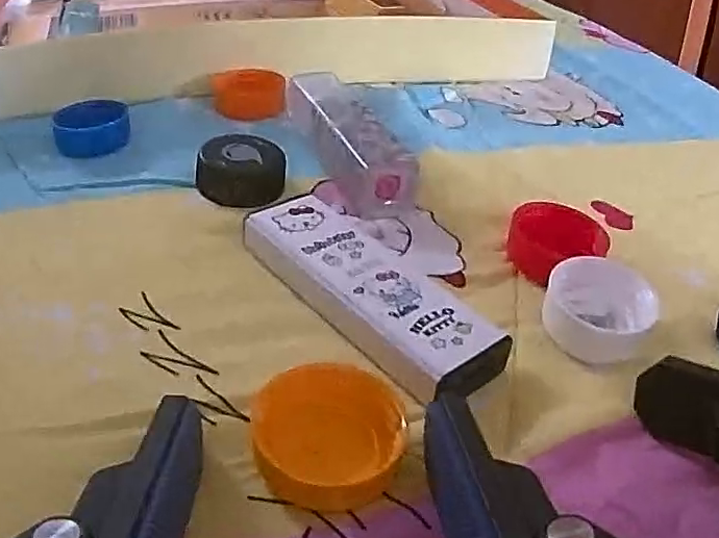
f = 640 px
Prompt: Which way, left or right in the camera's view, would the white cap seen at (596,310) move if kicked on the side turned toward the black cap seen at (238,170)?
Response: Right.

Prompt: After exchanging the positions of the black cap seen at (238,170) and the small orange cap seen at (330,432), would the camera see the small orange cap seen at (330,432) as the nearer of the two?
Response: No.

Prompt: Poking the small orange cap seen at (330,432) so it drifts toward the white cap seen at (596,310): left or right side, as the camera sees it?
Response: Left.

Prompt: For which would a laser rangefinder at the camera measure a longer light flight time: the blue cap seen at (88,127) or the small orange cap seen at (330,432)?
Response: The blue cap.

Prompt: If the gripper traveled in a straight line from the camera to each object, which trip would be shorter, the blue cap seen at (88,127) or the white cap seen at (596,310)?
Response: The white cap.

